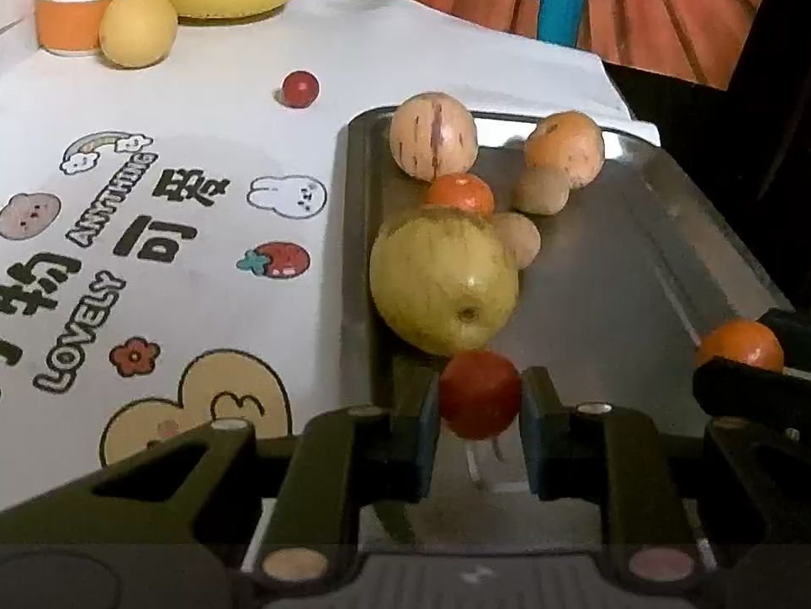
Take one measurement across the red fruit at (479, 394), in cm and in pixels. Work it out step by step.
Real span ≈ 2.2 cm
Opposite edges: (479, 350), (479, 440)
Span in the image = 440 − 350 = 90 px
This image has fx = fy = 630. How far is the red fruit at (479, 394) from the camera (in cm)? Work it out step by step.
Depth = focal length × real span ÷ span in the image = 630 × 2.2 ÷ 90 = 15.4 cm
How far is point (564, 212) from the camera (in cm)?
33.8
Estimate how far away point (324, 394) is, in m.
0.203
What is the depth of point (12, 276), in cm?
20.3
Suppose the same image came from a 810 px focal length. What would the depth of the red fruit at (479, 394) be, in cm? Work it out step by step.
Depth = focal length × real span ÷ span in the image = 810 × 2.2 ÷ 90 = 19.8 cm
